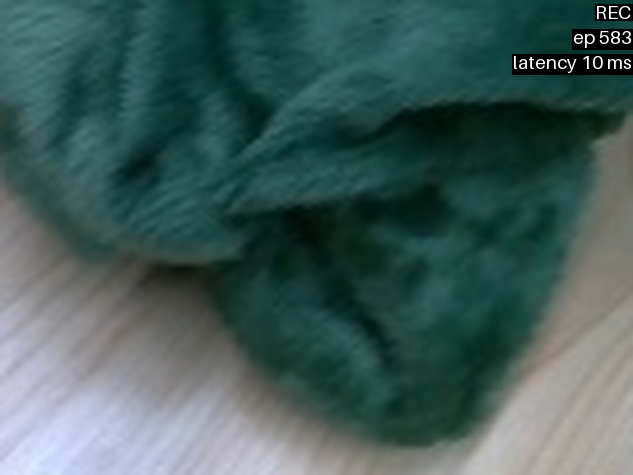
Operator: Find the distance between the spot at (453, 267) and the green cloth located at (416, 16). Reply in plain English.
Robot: Roughly 0.039 m in a straight line.
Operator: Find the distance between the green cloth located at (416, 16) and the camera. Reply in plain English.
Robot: The camera is 0.162 m from the green cloth located at (416, 16).
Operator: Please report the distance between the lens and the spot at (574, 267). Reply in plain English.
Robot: The spot at (574, 267) sits about 0.207 m away.
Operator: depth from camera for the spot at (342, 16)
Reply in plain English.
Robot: Approximately 0.165 m.
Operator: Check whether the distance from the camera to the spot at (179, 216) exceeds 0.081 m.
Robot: yes
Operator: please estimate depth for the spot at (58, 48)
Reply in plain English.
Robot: Roughly 0.158 m.
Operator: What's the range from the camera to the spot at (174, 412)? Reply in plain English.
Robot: About 0.176 m from the camera.
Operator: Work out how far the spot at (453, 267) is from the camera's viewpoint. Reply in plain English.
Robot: It's roughly 0.168 m from the lens.
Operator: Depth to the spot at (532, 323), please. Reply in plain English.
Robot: About 0.172 m from the camera.
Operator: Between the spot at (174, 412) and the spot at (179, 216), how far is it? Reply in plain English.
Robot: Somewhere around 0.039 m.
